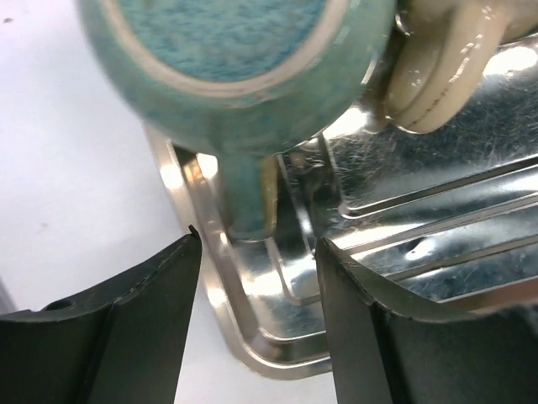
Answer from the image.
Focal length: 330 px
Query: The beige mug located at [455, 35] closer than 0.04 metres to the fingertips? Yes or no?
Result: no
Query: Where along the depth axis is the teal cup located at [239, 79], counting from the camera? Reply in plain English.
Result: The camera's distance to the teal cup located at [239, 79] comes out to 0.094 metres.
Query: Lateral offset, tool tip to the teal cup located at [239, 79]? Reply in plain English.
Result: Measured sideways from the fingers, the position of the teal cup located at [239, 79] is 0.003 metres to the left.
